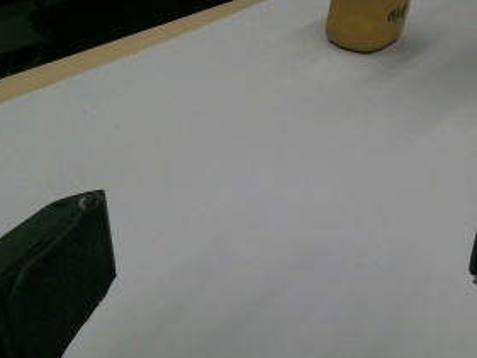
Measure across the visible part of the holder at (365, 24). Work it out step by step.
True size ≈ 7.4 cm
Opposite edges: (326, 26), (403, 26)
Size in the image = 403 - 326 = 77 px
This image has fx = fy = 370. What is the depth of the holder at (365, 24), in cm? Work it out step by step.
Depth = focal length × true size / size in the image = 370 × 7.4 / 77 = 35.6 cm
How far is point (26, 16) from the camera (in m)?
1.259
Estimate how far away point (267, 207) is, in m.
0.216
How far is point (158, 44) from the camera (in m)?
0.392
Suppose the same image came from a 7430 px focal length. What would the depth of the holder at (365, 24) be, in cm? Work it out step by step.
Depth = focal length × true size / size in the image = 7430 × 7.4 / 77 = 714.1 cm
